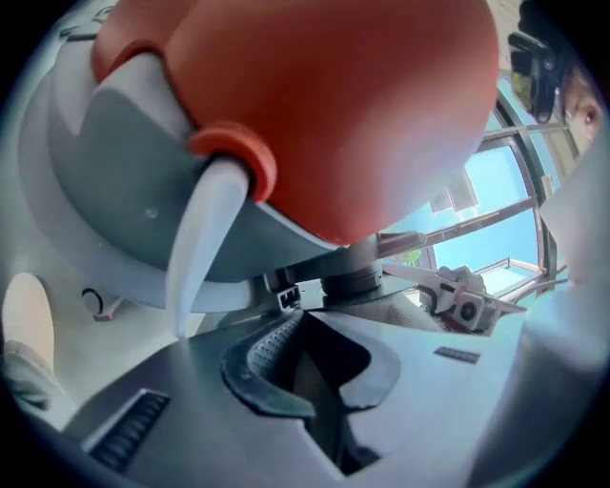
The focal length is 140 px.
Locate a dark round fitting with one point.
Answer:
(355, 281)

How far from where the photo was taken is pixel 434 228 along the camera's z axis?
100.8cm
